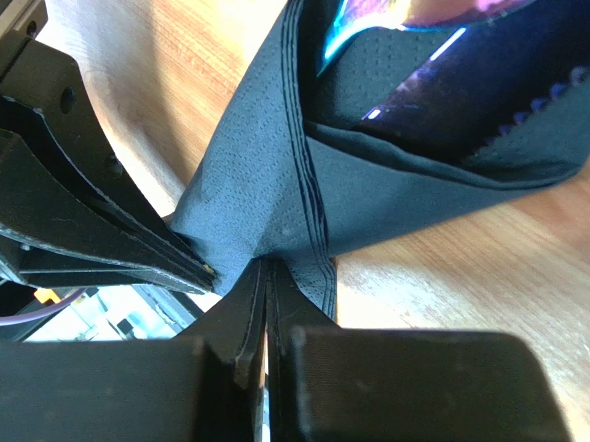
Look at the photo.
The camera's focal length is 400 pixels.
In this picture, how far from the camera is the point at (30, 79) in centimeters? No need to be exact. Just the number. Answer: 10
How far is the point at (30, 79) located from the point at (258, 317) in centimeters? No need to be exact. Just the number. Answer: 9
Camera distance of the point at (540, 113) in centimeters? No need to be exact. Just the number. Answer: 6
Tell me: the point at (508, 278) or the point at (247, 263), which is nearer the camera? Answer: point at (508, 278)
What's the depth to the point at (258, 317) in centimeters? No need to be exact. Just the number. Answer: 9
Work out how far the point at (216, 97) is from the camera's viewpoint. Give it in centimeters. No need to be exact. Just the number. Answer: 12
